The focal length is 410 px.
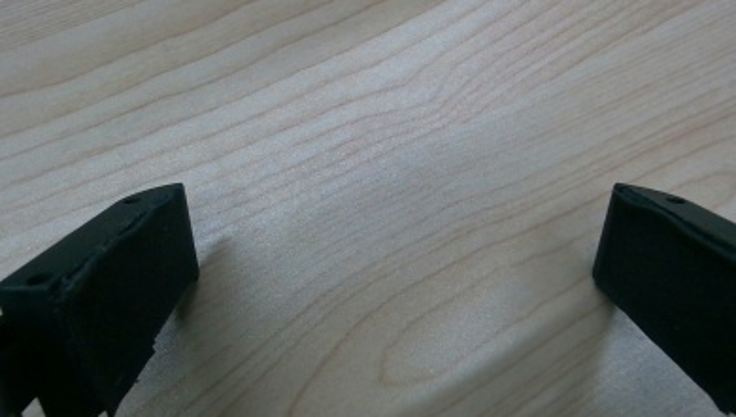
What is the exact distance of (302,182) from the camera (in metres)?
0.105

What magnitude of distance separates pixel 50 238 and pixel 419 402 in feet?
0.313

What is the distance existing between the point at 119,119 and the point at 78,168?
0.017 meters

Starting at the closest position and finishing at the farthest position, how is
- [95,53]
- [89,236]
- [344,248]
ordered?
1. [89,236]
2. [344,248]
3. [95,53]

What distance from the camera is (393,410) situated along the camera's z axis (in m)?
0.086

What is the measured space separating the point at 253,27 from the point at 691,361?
132mm

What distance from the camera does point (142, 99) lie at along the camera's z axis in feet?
0.373

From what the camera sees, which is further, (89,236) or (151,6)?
(151,6)

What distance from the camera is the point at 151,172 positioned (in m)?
0.105

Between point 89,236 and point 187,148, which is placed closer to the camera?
point 89,236

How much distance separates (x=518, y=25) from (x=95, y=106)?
0.126 metres

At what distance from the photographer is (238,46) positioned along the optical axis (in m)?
0.121

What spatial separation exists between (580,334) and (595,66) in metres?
0.078

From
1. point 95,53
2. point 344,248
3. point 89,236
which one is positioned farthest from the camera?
point 95,53

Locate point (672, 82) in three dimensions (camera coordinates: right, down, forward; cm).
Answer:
(8.9, -3.7, 11.9)

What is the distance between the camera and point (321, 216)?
4.01 inches

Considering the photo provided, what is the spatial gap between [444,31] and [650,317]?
3.70 inches

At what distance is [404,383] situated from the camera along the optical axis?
8.8 cm

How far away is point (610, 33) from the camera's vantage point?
0.412 ft

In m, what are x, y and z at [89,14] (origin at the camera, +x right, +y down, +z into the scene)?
(-0.086, -0.060, 0.125)

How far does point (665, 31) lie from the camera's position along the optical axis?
4.97 inches

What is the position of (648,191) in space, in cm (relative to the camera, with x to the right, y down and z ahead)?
(5.3, -0.3, 7.7)

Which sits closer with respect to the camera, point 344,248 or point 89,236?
point 89,236
